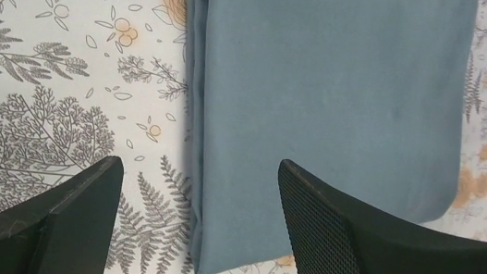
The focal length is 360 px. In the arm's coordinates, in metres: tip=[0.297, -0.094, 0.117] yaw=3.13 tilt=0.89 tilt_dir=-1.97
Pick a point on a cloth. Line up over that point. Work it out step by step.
Cloth: at (332, 73)
Going straight down, the gripper lands at: (133, 139)
Error right in the image ≈ 0.151 m
Error up in the image ≈ 0.047 m
Image right, in the arm's axes = (cos(yaw), sin(yaw)) = (cos(3.13), sin(3.13)) = (-1.000, 0.012)
Image up, in the arm's axes = (-sin(yaw), cos(yaw)) = (-0.012, -1.000)
Move = error right × image right + error up × image up = 0.151 × (-1.000, 0.012) + 0.047 × (-0.012, -1.000) = (-0.152, -0.045) m
Goal = tip + move = (0.297, -0.094) + (-0.152, -0.045) = (0.145, -0.139) m
Length of the move = √((-0.152)² + (-0.045)²) = 0.159 m
Lined up before the move (within 0.02 m)? 0.159 ≥ 0.02, so no
